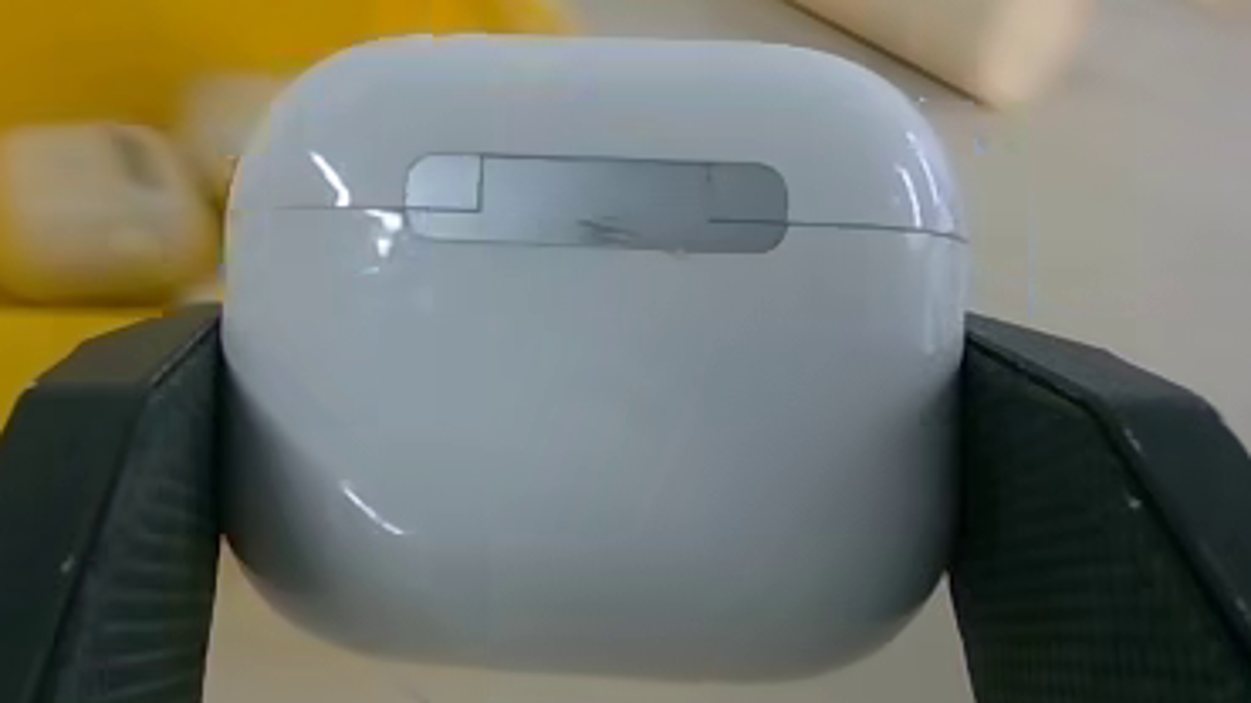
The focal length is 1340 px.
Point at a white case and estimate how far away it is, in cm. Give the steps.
Location: (596, 316)
Opposite edges: (223, 343), (953, 369)
Size in the image = √((953 - 223)² + (369 - 343)²) = 730 px
Actual size ≈ 4.9 cm
Depth = focal length × actual size / size in the image = 1340 × 4.9 / 730 = 9.0 cm
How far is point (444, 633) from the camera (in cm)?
8.8
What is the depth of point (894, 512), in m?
0.09
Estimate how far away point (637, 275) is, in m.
0.09
